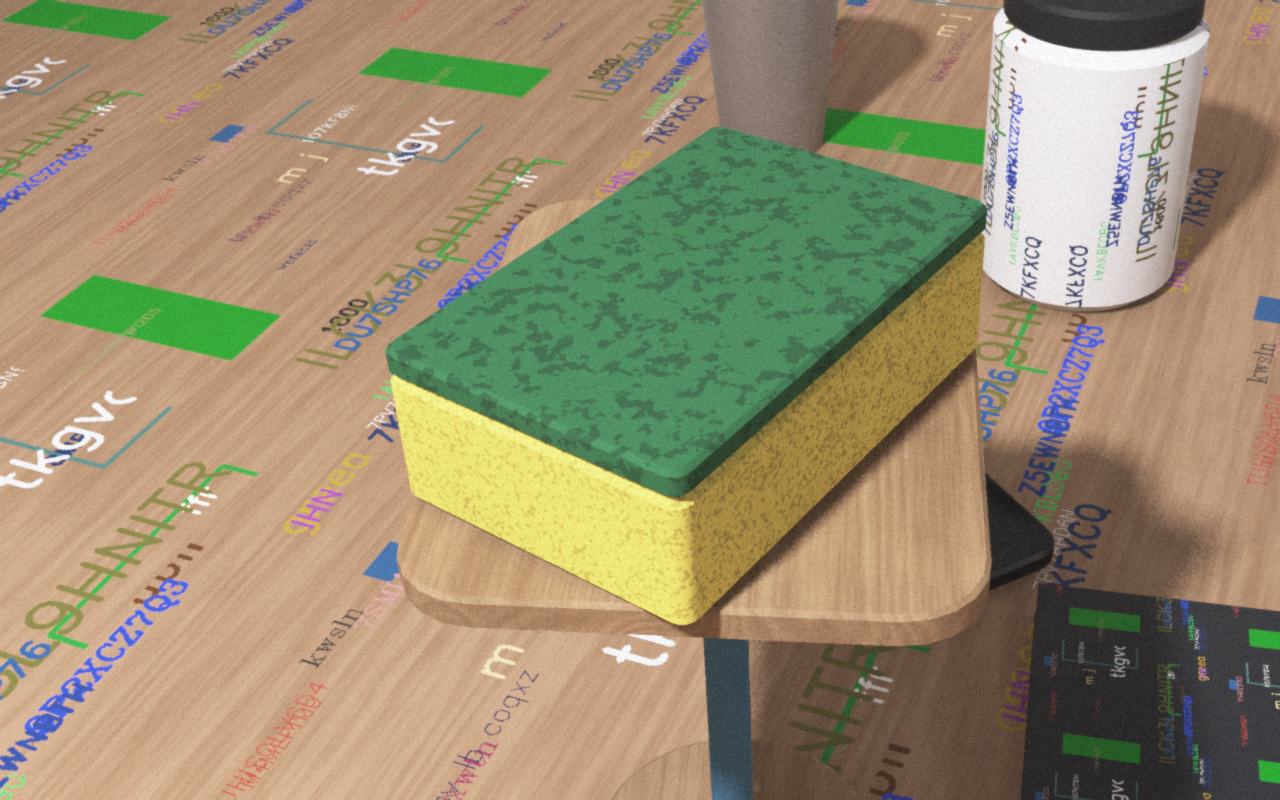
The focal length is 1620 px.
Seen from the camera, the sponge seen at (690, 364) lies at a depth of 0.29 metres.
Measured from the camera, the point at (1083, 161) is 0.62 metres away.
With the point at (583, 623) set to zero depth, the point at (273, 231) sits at 0.46 metres.
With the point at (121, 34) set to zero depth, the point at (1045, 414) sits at -0.35 metres.
